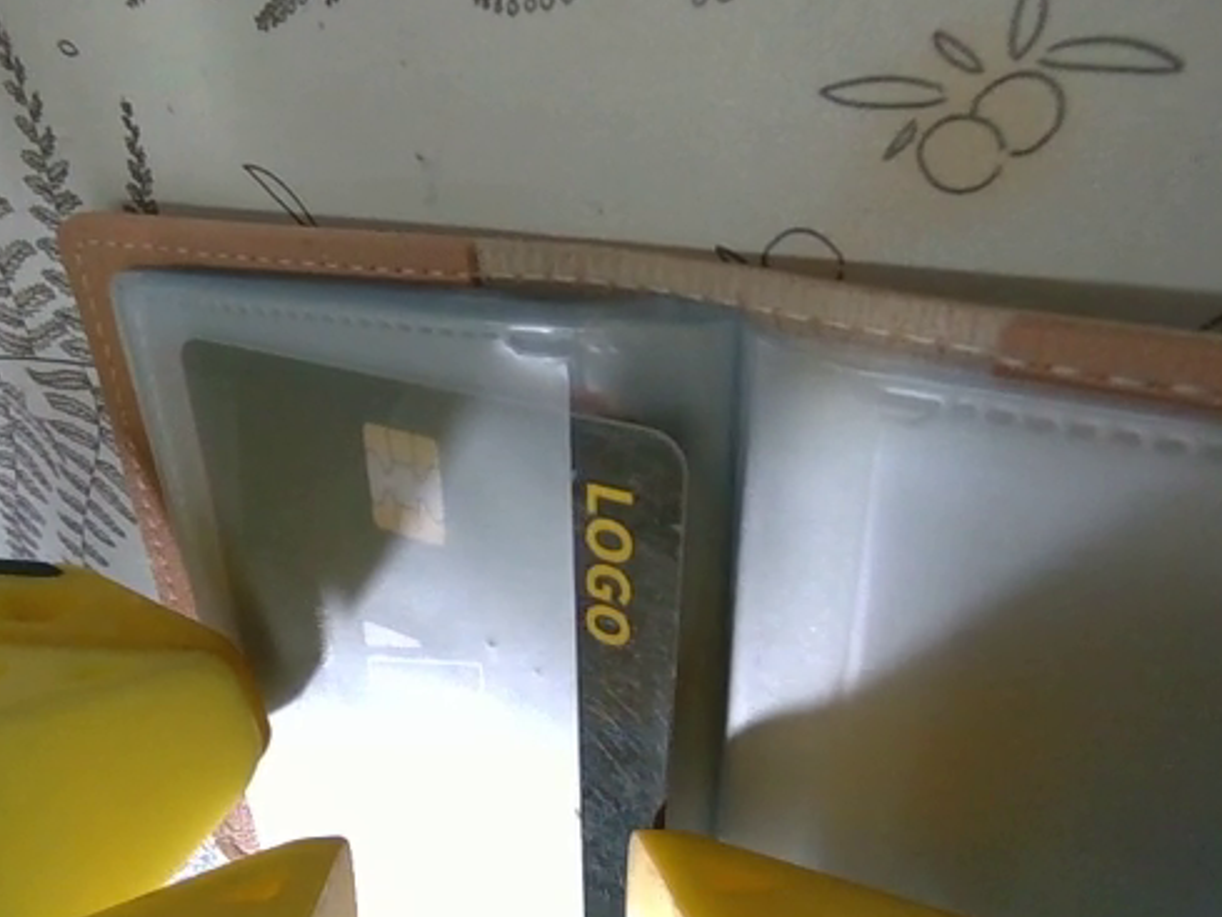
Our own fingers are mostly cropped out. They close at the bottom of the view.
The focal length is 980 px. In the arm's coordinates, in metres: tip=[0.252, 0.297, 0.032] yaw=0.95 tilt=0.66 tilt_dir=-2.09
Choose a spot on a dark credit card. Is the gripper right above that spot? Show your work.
Dark credit card: at (630, 660)
Going straight down, the gripper lands at: (566, 801)
Gap right in the image ≈ 0.006 m
Gap up in the image ≈ 0.020 m
Image right, in the arm's axes = (cos(yaw), sin(yaw)) = (cos(0.95), sin(0.95)) = (0.582, 0.813)
Image up, in the arm's axes = (-sin(yaw), cos(yaw)) = (-0.813, 0.582)
Move = gap right × image right + gap up × image up = 0.006 × (0.582, 0.813) + 0.020 × (-0.813, 0.582) = (-0.013, 0.017) m
New position = tip + move = (0.252, 0.297) + (-0.013, 0.017) = (0.239, 0.314) m
Length of the move = √((-0.013)² + 0.017²) = 0.021 m
Lined up (within 0.02 m)? 0.021 ≥ 0.02, so no
